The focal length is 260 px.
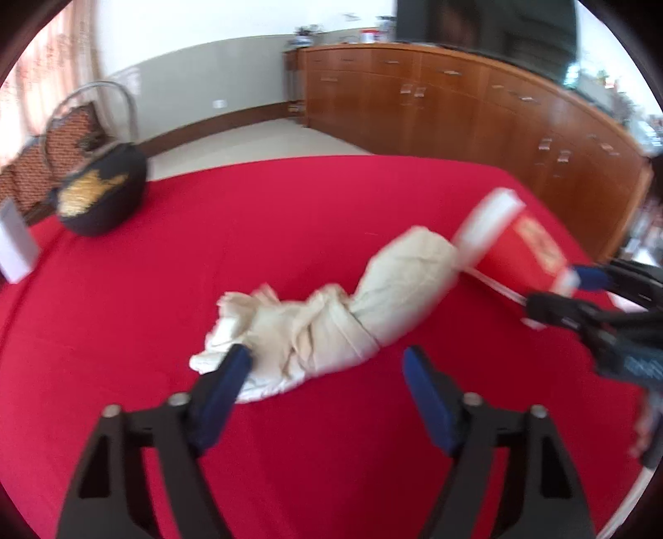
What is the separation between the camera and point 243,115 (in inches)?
79.05

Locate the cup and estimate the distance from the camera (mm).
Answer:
(518,252), 116 mm

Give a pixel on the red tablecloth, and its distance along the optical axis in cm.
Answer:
[248, 232], 21.2 cm

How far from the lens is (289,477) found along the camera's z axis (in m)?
0.092

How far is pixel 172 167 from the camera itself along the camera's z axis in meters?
1.560

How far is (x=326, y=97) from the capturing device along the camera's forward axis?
4.999 feet

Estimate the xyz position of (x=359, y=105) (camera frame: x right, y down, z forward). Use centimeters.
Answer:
(23.0, -113.4, 131.9)

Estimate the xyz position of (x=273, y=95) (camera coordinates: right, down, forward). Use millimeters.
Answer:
(-506, -1877, 1999)

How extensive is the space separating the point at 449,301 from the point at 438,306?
0.40 inches

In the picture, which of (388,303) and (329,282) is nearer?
(388,303)

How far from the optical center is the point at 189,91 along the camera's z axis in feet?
5.079

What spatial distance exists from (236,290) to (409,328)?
0.116 meters

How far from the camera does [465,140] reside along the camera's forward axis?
0.885 meters

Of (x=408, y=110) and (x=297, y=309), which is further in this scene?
(x=408, y=110)

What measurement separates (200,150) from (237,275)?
2147 mm

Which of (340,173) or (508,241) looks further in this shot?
(340,173)

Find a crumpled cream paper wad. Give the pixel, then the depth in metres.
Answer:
[315, 327], 0.126 metres

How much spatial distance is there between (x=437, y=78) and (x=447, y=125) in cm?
24.3

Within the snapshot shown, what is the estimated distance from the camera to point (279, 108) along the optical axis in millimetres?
2131

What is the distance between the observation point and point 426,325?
0.477ft
